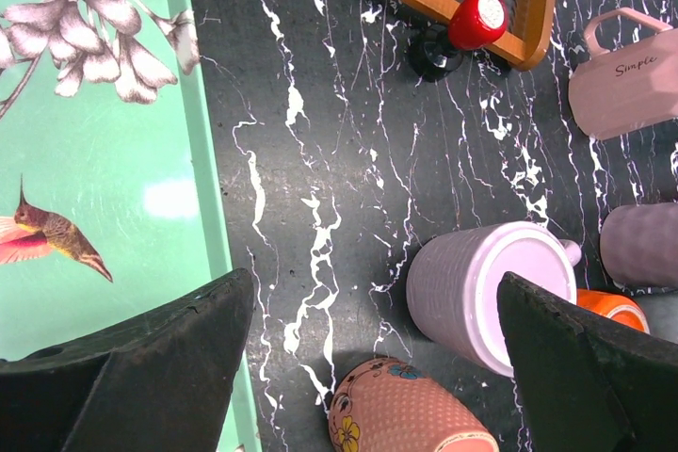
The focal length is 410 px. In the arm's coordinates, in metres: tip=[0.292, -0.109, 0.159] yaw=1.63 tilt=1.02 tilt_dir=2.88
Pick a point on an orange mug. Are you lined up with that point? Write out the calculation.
Orange mug: at (613, 306)
Going straight down, the gripper lands at: (278, 268)
Offset right in the image ~ 0.231 m
Offset up in the image ~ -0.028 m
Image right, in the arm's axes = (cos(yaw), sin(yaw)) = (cos(1.63), sin(1.63)) = (-0.059, 0.998)
Image up, in the arm's axes = (-sin(yaw), cos(yaw)) = (-0.998, -0.059)
Move = offset right * image right + offset up * image up = 0.231 * (-0.059, 0.998) + (-0.028) * (-0.998, -0.059) = (0.014, 0.232) m
Target = tip + move = (0.292, -0.109) + (0.014, 0.232) = (0.306, 0.123) m
Length of the move = sqrt(0.014**2 + 0.232**2) = 0.232 m
Lined up (within 0.02 m)? 0.232 >= 0.02, so no
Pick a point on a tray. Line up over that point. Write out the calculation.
Tray: at (101, 143)
Going straight down, the gripper lands at: (278, 268)
Offset right in the image ~ -0.104 m
Offset up in the image ~ 0.072 m
Image right, in the arm's axes = (cos(yaw), sin(yaw)) = (cos(1.63), sin(1.63)) = (-0.059, 0.998)
Image up, in the arm's axes = (-sin(yaw), cos(yaw)) = (-0.998, -0.059)
Move = offset right * image right + offset up * image up = -0.104 * (-0.059, 0.998) + 0.072 * (-0.998, -0.059) = (-0.066, -0.108) m
Target = tip + move = (0.292, -0.109) + (-0.066, -0.108) = (0.226, -0.217) m
Length of the move = sqrt((-0.066)**2 + (-0.108)**2) = 0.127 m
Lined up to begin with (within 0.02 m)? 0.127 >= 0.02, so no
